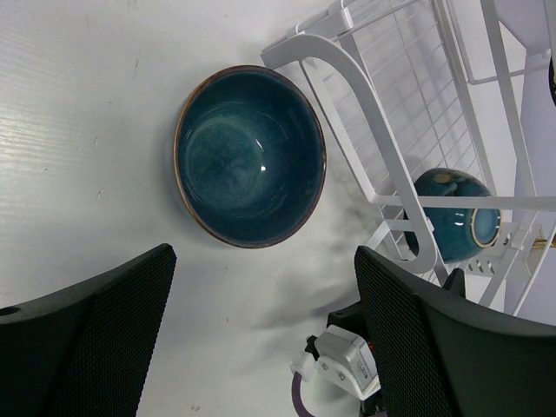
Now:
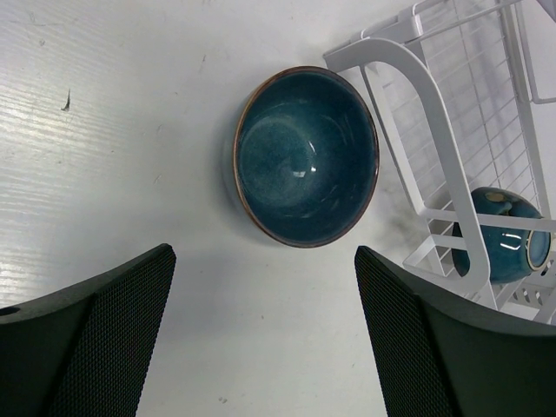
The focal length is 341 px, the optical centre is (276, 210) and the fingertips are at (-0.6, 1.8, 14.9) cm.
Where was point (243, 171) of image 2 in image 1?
[191, 176]
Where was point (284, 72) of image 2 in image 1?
[218, 74]
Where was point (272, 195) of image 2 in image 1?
[223, 198]
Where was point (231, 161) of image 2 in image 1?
[173, 169]
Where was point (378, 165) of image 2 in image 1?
[325, 158]
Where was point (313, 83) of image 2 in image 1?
[251, 82]
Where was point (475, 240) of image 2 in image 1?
[420, 222]
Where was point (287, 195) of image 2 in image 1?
[240, 196]
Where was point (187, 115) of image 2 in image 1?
[124, 125]
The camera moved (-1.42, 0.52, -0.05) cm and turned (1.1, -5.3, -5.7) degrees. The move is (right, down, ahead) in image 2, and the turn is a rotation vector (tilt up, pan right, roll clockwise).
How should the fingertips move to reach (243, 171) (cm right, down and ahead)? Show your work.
Same point in image 1: (191, 176)
Lens distortion: small
Corrected for the turn = (191, 176) rotated by (-1.1, 5.3, 5.7) degrees = (227, 177)
Disparity in x = 227 − 243 = -16 px
Pixels from centre = 227 − 276 = -49 px
Depth = (focal length × move right − pixels from centre × move ahead) / disparity = (341 × (-1.42) − (-49) × (-0.05)) / (-16) = (-484.22 − 2.45) / (-16) = -486.67 / (-16) = 30.4 cm
Right of the camera = (x − centre x) × depth / focal length = (243 − 276) × 30.4 / 341 = -2.9 cm
Down from the camera = (y − centre y) × depth / focal length = (171 − 210) × 30.4 / 341 = -3.5 cm
Offset = (right, down, depth) − fingertips = (-2.9, -3.5, 30.4) − (-0.6, 1.8, 14.9) = (-2.3, -5.3, 15.5) cm
Between the fingers? no
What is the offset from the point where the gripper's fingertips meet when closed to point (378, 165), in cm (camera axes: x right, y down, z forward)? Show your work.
Same point in image 1: (325, 158)
Lens distortion: small
Corrected for the turn = (325, 158) rotated by (-1.1, 5.3, 5.7) degrees = (362, 171)
Disparity in x = 362 − 378 = -16 px
Pixels from centre = 362 − 276 = 86 px
Depth = (focal length × move right − pixels from centre × move ahead) / disparity = (341 × (-1.42) − 86 × (-0.05)) / (-16) = (-484.22 − (-4.3)) / (-16) = -479.92 / (-16) = 30.0 cm
Right of the camera = (x − centre x) × depth / focal length = (378 − 276) × 30.0 / 341 = 9.0 cm
Down from the camera = (y − centre y) × depth / focal length = (165 − 210) × 30.0 / 341 = -4.0 cm
Offset = (right, down, depth) − fingertips = (9.0, -4.0, 30.0) − (-0.6, 1.8, 14.9) = (9.6, -5.8, 15.1) cm
Between the fingers? no
